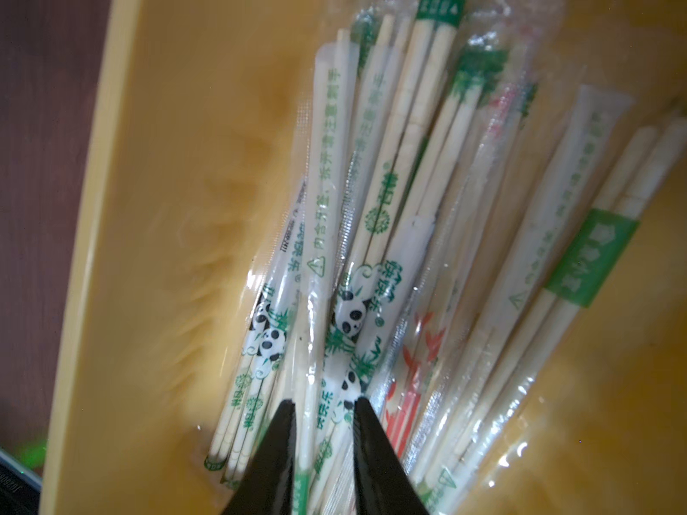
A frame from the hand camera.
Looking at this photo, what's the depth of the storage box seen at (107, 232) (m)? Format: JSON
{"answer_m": 0.067}

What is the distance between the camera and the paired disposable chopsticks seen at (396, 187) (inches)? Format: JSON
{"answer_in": 3.7}

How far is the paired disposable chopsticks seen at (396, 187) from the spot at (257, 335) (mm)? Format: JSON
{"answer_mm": 78}

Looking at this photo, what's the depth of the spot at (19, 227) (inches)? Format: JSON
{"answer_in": 5.5}

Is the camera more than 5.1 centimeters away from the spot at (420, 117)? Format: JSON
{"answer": true}

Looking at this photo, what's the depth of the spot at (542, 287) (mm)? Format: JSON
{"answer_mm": 101}

